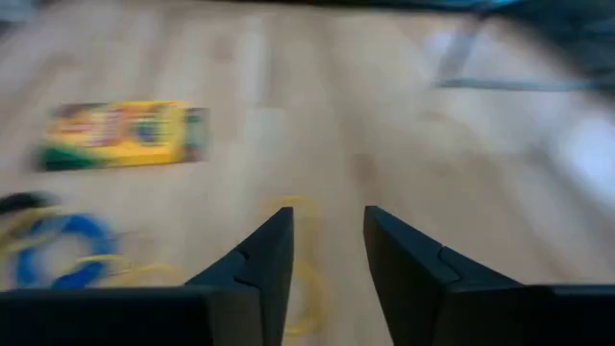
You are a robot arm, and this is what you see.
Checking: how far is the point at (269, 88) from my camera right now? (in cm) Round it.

Looking through the camera, the point at (269, 88) is about 33 cm away.

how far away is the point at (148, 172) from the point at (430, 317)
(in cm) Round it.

From the point at (430, 317) to the point at (148, 172) it is 22 cm.

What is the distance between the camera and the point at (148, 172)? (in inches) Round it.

From where the picture was taken, the point at (148, 172) is about 9 in away.

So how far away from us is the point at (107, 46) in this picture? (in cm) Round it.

The point at (107, 46) has a depth from the camera of 35 cm.

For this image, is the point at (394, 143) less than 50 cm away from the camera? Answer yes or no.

yes

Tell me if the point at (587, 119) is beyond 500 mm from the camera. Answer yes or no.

no

